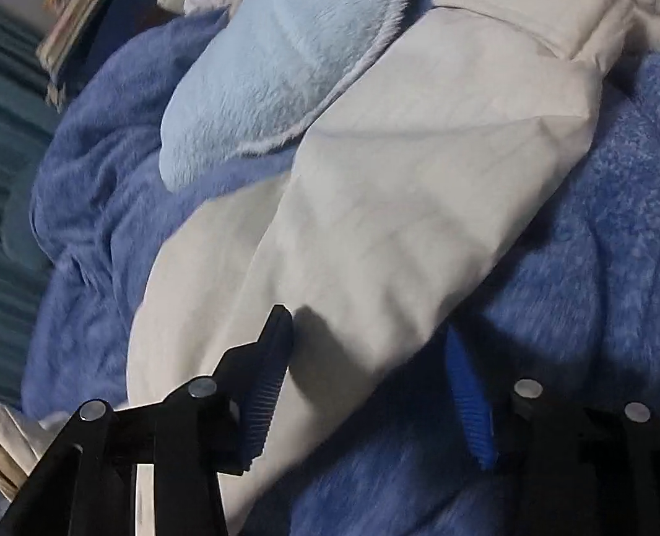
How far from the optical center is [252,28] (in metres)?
0.26

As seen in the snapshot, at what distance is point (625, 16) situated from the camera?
0.09 m

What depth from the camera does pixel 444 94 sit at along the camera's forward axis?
123 mm

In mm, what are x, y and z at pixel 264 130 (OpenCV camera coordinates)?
(-50, -101, 270)

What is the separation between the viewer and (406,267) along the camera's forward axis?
0.10 meters

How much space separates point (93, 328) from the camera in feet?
1.84

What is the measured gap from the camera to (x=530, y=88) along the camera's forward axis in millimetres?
100

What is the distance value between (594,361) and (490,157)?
0.220 ft

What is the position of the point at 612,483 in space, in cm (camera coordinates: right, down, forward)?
(5.2, 4.4, 4.9)

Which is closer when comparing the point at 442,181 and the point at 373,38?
the point at 442,181

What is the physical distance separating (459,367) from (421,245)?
3.4 cm

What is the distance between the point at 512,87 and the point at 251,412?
121mm

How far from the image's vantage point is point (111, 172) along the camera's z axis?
490 millimetres

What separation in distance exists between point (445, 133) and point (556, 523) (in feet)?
0.37

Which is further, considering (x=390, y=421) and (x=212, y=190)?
(x=212, y=190)

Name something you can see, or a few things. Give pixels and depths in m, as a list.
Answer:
- pale-blue plush cushion (316,33): 0.227 m

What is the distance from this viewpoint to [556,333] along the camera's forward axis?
0.294 feet

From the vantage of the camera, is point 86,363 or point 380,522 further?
point 86,363
